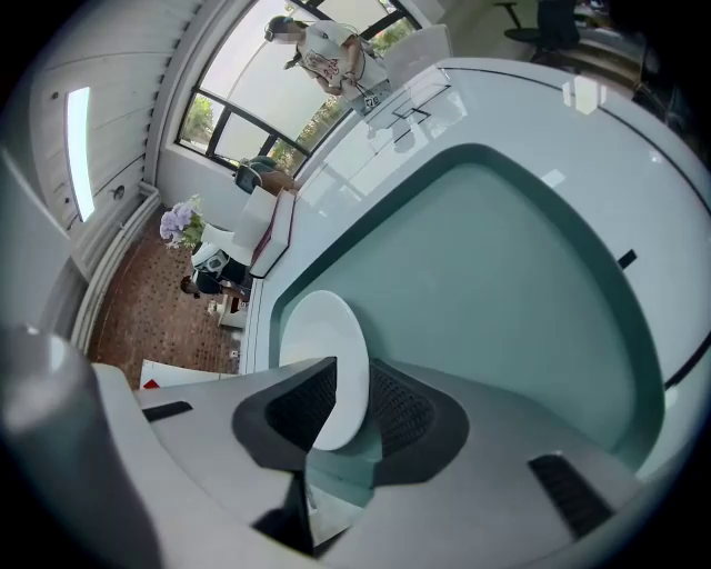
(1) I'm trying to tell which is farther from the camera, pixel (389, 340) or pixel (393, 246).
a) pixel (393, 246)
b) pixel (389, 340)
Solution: a) pixel (393, 246)
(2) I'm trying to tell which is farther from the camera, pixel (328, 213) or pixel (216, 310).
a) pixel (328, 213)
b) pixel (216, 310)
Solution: b) pixel (216, 310)
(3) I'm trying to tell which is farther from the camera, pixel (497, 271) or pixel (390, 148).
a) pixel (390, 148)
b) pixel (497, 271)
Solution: a) pixel (390, 148)
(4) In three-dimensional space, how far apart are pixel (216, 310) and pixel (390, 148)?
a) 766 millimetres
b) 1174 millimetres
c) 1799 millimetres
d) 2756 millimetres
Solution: d) 2756 millimetres
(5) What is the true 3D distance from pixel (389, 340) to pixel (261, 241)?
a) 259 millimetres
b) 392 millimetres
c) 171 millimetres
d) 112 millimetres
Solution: b) 392 millimetres
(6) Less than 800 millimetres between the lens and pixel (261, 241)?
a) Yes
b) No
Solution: a) Yes
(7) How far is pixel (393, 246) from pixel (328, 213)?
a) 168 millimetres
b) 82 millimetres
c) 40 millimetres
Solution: a) 168 millimetres
